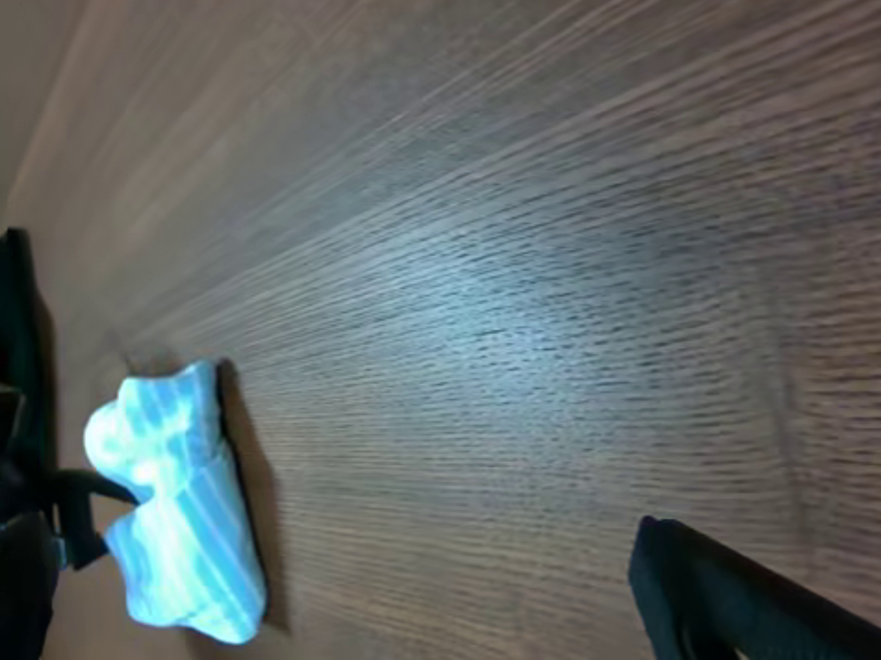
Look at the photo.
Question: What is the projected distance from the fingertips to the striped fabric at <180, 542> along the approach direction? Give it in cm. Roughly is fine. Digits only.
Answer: 13

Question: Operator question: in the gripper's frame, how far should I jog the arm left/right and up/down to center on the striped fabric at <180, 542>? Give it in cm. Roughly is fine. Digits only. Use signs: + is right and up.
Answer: (-8, -13)

